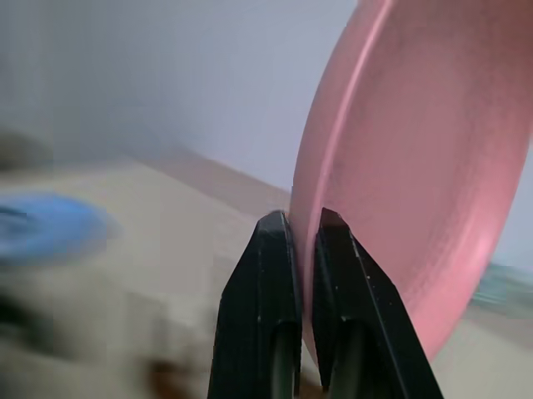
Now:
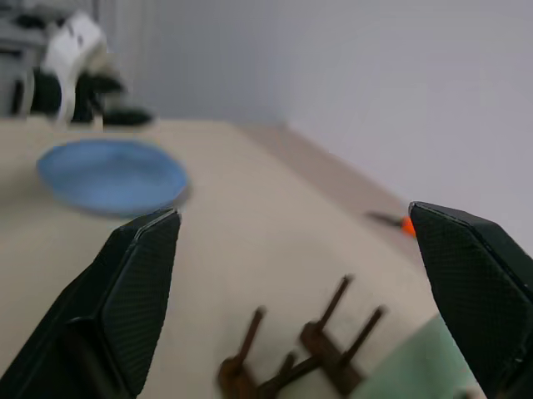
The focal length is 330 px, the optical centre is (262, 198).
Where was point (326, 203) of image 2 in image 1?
[247, 218]
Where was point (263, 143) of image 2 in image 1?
[187, 179]
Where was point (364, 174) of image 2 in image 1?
[283, 187]
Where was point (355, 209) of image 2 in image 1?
hidden
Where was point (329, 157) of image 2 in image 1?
[250, 179]
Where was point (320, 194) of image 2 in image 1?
[242, 212]
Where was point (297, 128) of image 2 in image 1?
[217, 159]
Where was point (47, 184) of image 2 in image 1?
out of view
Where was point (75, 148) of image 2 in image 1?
out of view
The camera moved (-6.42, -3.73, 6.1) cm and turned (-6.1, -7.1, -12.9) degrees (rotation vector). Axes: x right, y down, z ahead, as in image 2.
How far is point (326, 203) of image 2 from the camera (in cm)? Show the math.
Same point in image 1: (247, 218)
Lens distortion: small
Corrected for the turn = (247, 218) rotated by (6.1, 7.1, 12.9) degrees = (288, 184)
Disparity in x = 288 - 326 = -38 px
Pixels from centre = 288 - 262 = 26 px
Depth = (focal length * move right - pixels from centre * move ahead) / disparity = (330 * (-6.42) - 26 * 6.1) / (-38) = (-2118.6 - 158.6) / (-38) = -2277.2 / (-38) = 59.9 cm
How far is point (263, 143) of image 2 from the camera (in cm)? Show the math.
Same point in image 1: (187, 179)
Lens distortion: small
Corrected for the turn = (187, 179) rotated by (6.1, 7.1, 12.9) degrees = (238, 133)
Disparity in x = 238 - 263 = -25 px
Pixels from centre = 238 - 262 = -24 px
Depth = (focal length * move right - pixels from centre * move ahead) / disparity = (330 * (-6.42) - (-24) * 6.1) / (-25) = (-2118.6 - (-146.4)) / (-25) = -1972.2 / (-25) = 78.9 cm
